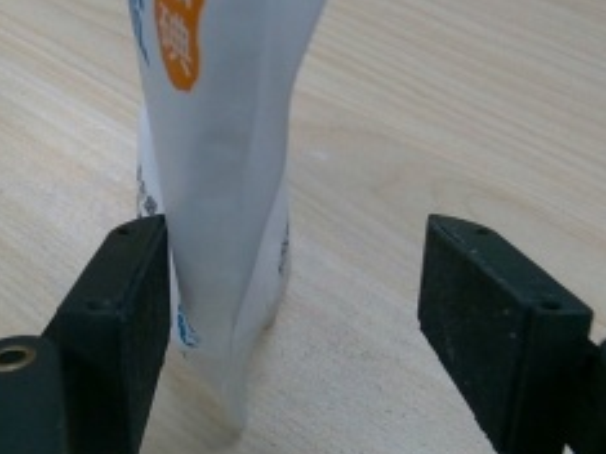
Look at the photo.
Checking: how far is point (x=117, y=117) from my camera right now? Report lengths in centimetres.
19.9 cm.

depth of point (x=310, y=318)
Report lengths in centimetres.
16.5 cm.

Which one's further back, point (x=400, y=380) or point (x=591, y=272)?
Point (x=591, y=272).

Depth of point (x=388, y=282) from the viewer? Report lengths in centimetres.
17.7 cm.

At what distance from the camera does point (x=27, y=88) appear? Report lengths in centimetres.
20.1 cm.

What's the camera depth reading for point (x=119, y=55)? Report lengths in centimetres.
21.9 cm.

